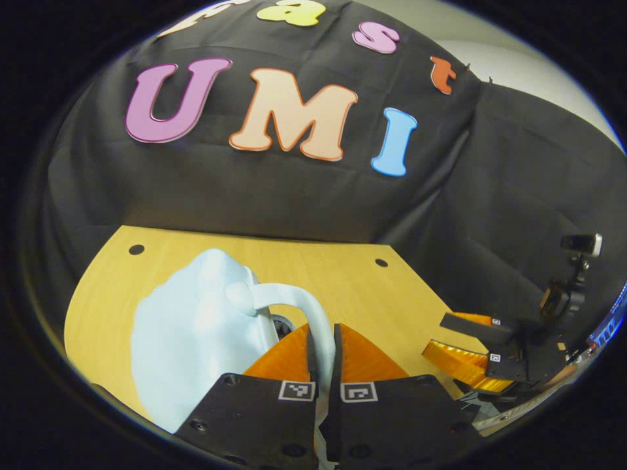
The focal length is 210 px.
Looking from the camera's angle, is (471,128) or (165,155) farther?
(471,128)

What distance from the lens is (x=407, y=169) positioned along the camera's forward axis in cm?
68.1

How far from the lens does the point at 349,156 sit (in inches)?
23.46

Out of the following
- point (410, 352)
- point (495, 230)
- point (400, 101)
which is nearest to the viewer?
point (410, 352)

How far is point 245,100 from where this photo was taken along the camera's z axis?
409mm

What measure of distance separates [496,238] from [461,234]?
0.18 meters

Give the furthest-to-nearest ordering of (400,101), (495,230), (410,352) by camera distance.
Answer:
(495,230) → (400,101) → (410,352)

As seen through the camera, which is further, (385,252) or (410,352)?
(385,252)

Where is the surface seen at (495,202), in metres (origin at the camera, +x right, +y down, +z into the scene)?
(0.820, -0.181, 0.672)

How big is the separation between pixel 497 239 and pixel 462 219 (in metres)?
0.21

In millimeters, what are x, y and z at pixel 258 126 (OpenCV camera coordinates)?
(-148, -320, 468)

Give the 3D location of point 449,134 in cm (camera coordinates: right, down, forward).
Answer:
(55.1, -48.4, 64.0)

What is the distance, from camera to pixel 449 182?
30.30 inches

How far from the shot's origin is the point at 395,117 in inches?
21.52

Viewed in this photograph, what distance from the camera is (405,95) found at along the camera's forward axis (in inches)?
19.90

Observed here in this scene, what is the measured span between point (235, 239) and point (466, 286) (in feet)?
3.28

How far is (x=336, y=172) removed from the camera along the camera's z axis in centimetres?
61.6

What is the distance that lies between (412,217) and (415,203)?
0.07 metres

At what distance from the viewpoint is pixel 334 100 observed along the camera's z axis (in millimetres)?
470

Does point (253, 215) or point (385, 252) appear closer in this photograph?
point (253, 215)

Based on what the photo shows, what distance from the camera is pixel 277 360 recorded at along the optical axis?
0.09 metres

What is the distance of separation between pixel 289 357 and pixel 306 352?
0.01 meters

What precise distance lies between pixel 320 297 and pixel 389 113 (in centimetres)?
67.0
